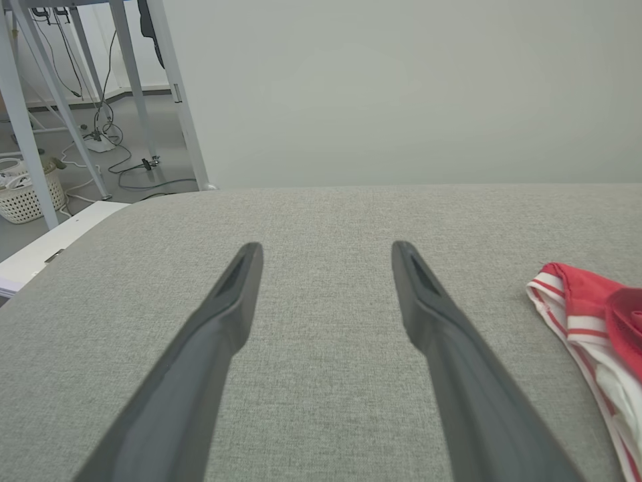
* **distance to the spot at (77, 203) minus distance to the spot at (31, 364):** 1017 mm
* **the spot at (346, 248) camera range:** 311 mm
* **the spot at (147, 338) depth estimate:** 243 mm
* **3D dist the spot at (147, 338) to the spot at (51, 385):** 67 mm
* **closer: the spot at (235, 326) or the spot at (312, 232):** the spot at (235, 326)
